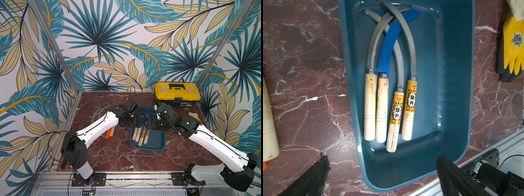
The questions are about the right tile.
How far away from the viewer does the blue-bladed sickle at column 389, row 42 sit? 22.6 centimeters
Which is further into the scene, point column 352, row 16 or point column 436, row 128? point column 436, row 128
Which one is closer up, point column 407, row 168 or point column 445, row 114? point column 407, row 168
